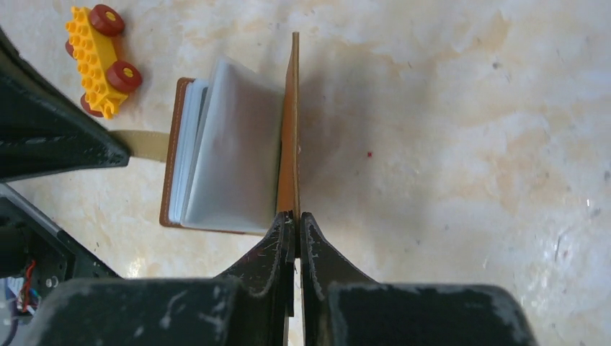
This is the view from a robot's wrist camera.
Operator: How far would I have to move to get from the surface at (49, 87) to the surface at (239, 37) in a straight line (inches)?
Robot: Approximately 5.1 in
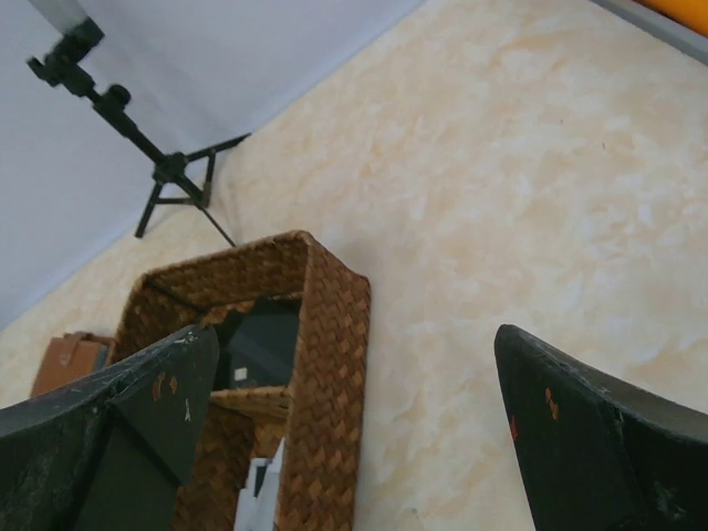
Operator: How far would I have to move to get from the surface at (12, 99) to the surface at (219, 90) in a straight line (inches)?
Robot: Approximately 8.2 in
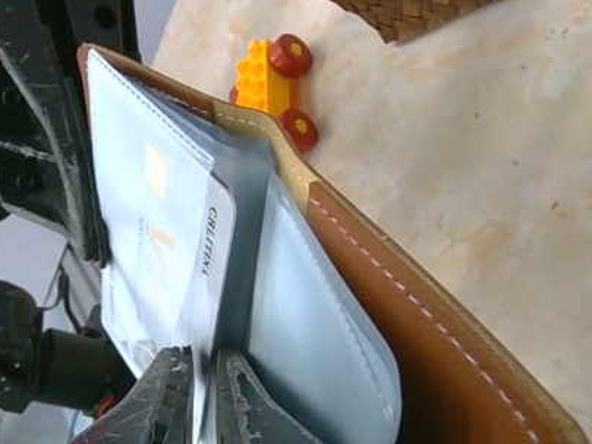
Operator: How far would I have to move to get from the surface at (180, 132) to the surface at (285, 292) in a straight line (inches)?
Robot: Approximately 1.5 in
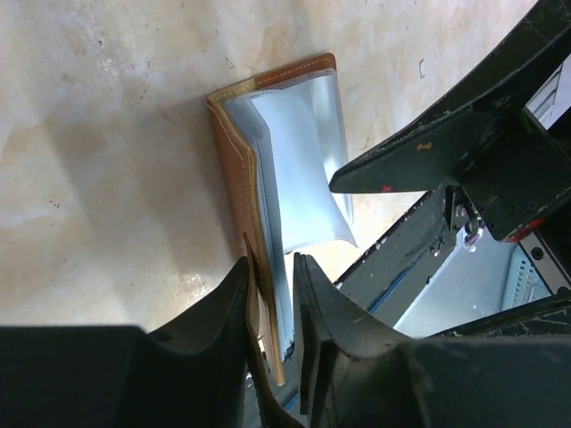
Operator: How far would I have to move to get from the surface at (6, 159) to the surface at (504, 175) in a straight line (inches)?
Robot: Approximately 8.0 in
